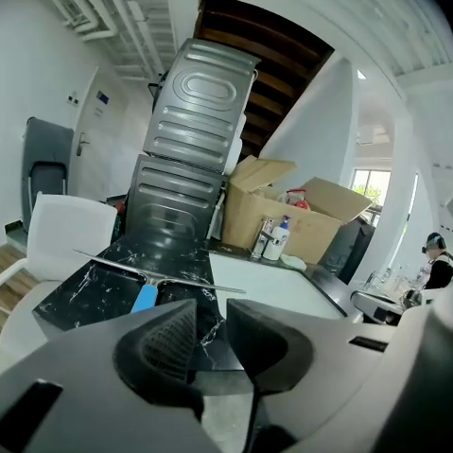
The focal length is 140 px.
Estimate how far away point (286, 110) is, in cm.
138.9
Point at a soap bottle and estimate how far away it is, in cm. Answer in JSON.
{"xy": [280, 233], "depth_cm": 56.8}
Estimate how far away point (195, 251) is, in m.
0.478
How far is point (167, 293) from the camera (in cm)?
25.9
